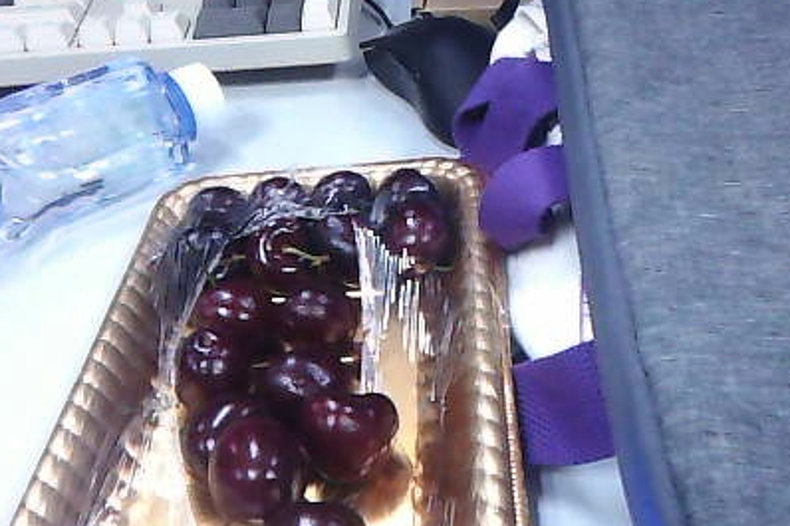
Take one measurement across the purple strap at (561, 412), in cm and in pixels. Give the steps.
True size: about 3.3 cm
Edge pixels: (551, 356), (572, 465)
Size in pixels = sqrt((572 - 551)^2 + (465 - 356)^2) = 111 px
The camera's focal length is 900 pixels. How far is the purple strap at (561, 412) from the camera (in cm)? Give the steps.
Distance from the camera = focal length * true size / size in pixels = 900 * 3.3 / 111 = 26.8 cm
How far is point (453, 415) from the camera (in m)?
0.284
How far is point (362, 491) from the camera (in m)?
0.276
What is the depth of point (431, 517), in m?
0.265
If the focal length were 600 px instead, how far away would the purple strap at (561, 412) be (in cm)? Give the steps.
Distance from the camera = focal length * true size / size in pixels = 600 * 3.3 / 111 = 17.8 cm
